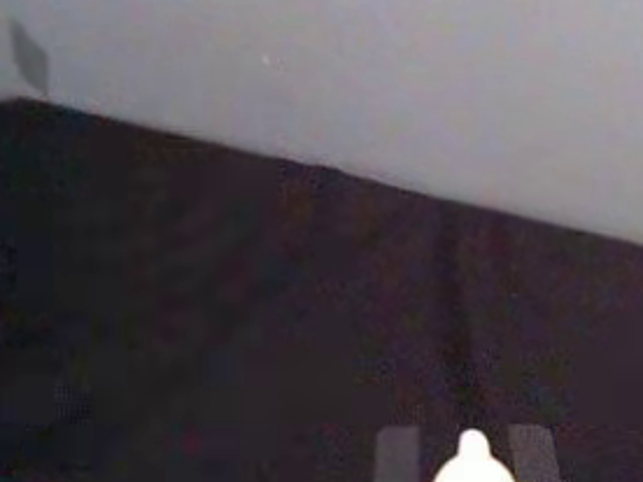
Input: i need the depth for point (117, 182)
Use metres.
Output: 0.694
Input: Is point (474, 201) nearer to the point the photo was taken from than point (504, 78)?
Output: No
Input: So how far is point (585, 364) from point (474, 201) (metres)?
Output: 0.161
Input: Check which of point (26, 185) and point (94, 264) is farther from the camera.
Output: point (26, 185)
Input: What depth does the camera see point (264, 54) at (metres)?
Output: 0.606
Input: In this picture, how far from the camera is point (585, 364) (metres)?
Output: 0.407
